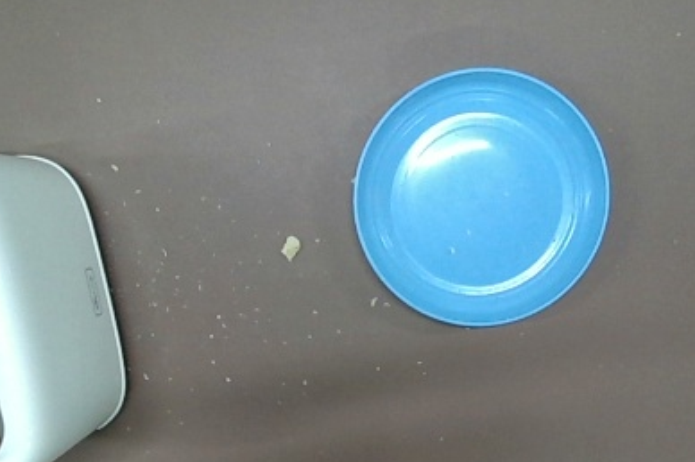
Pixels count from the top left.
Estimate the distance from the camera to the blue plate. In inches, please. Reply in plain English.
Its depth is about 21.8 inches.
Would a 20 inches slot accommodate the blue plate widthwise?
Yes.
